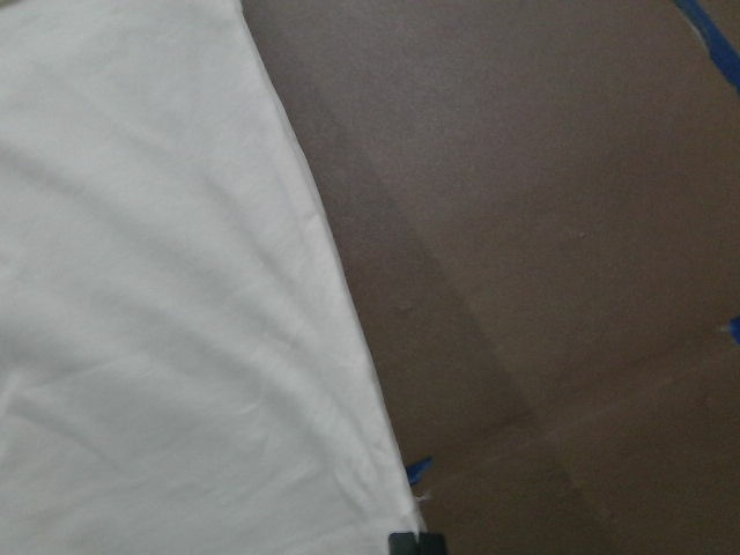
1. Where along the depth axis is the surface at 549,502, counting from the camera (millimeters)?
Approximately 185 mm
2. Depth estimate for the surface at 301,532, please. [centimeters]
Approximately 19 cm
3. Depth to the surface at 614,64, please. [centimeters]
Approximately 23 cm
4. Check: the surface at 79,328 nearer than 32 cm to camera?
Yep
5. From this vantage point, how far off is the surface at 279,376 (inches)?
Approximately 8 in
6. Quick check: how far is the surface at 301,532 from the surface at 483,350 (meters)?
Approximately 0.09 m
